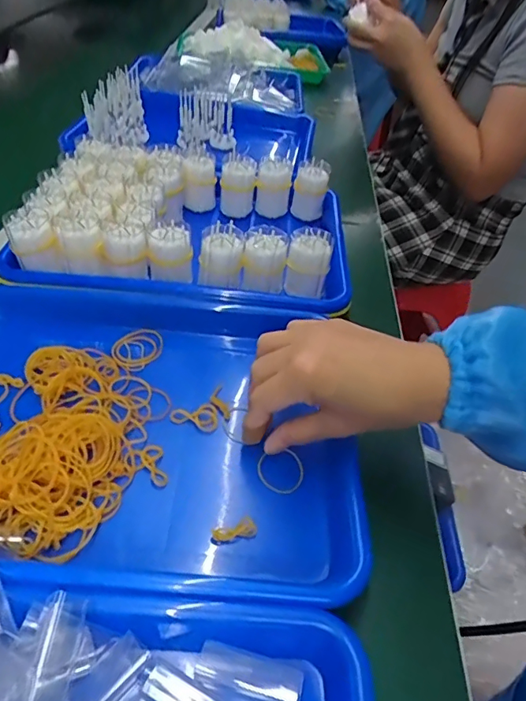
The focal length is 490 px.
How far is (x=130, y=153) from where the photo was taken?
1.778 ft

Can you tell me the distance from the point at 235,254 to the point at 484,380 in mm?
246

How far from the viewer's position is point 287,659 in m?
0.258

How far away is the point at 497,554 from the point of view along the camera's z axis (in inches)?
34.31

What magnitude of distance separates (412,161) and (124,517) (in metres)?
0.869

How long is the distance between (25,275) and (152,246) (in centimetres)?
11.5

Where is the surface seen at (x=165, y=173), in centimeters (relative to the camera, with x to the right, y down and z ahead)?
(-10.3, -18.7, 51.8)

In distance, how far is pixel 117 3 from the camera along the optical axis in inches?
61.56

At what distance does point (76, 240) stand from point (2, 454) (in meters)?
0.196

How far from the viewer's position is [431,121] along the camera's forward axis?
87.0 cm

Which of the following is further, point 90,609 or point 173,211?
point 173,211

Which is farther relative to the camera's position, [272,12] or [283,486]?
[272,12]

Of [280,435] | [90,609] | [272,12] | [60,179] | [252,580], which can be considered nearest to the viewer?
[90,609]

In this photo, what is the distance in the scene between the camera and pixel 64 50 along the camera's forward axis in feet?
5.306

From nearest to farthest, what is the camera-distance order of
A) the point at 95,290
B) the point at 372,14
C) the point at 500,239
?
1. the point at 95,290
2. the point at 372,14
3. the point at 500,239

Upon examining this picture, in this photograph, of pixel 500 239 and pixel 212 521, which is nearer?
pixel 212 521

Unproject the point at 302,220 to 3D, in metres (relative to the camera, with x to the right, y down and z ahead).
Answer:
(0.048, -0.158, 0.596)

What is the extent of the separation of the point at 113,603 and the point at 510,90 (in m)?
0.813

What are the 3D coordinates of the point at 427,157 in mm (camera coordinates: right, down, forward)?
(313, -368, 932)

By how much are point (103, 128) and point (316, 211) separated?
29.8cm

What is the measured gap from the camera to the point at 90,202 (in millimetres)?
455

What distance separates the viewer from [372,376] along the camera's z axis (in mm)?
293

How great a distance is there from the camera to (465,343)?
11.37 inches
